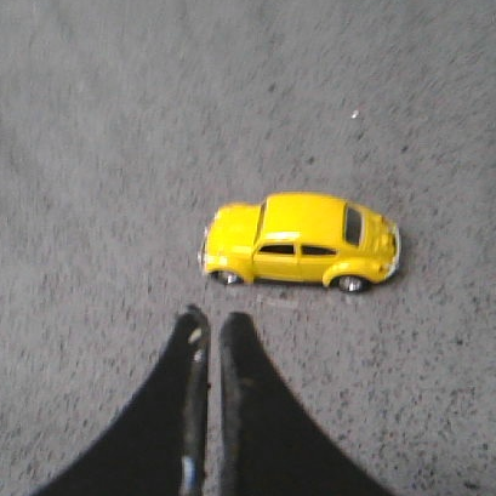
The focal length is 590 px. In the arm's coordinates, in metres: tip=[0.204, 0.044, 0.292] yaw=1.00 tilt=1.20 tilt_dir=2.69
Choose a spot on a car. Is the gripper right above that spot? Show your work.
Car: at (297, 237)
Spot straight below the gripper: below the picture
Error right in the picture ≈ 0.009 m
Error up in the picture ≈ 0.149 m
Picture right, in the arm's axes = (cos(yaw), sin(yaw)) = (cos(1.00), sin(1.00)) = (0.540, 0.841)
Picture up, in the arm's axes = (-sin(yaw), cos(yaw)) = (-0.841, 0.540)
Move = error right · picture right + error up · picture up = 0.009 · (0.540, 0.841) + 0.149 · (-0.841, 0.540) = (-0.120, 0.088) m
Target = tip + move = (0.204, 0.044) + (-0.120, 0.088) = (0.084, 0.132) m
Distance to move = √((-0.120)² + 0.088²) = 0.149 m
Lined up (within 0.02 m)? 0.149 ≥ 0.02, so no
